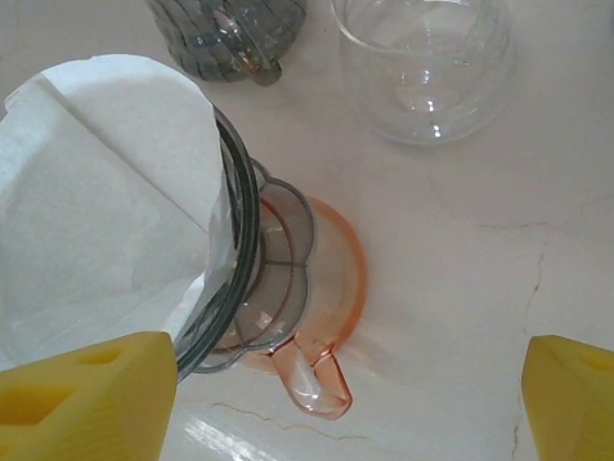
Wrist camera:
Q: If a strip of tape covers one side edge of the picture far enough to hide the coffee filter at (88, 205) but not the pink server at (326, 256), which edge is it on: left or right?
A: Left.
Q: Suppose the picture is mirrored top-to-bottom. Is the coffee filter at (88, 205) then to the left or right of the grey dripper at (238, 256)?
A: Left.
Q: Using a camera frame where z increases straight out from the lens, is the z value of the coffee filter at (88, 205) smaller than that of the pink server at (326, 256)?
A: Yes.
